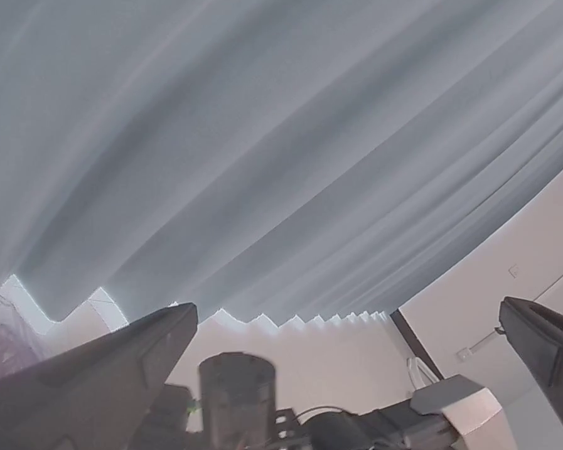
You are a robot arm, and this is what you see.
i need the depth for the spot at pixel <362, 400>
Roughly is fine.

140 centimetres

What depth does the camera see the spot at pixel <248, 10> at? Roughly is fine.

34 centimetres

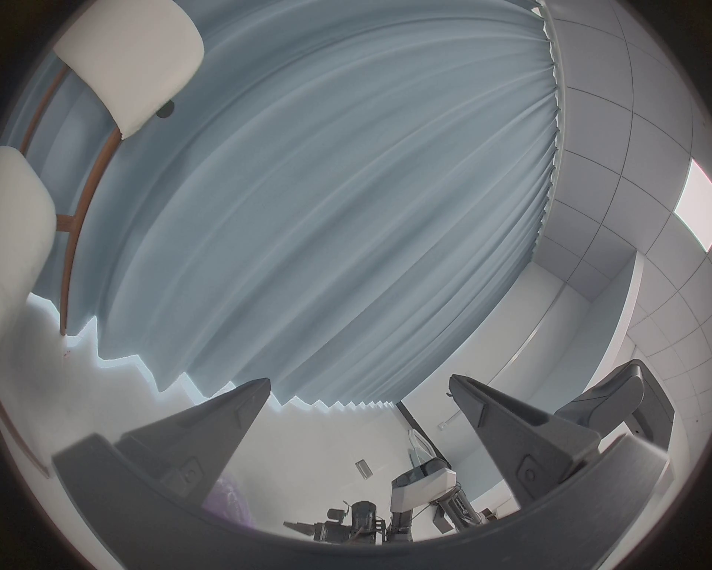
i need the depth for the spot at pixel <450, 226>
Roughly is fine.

65 centimetres

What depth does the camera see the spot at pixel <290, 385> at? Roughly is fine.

83 centimetres

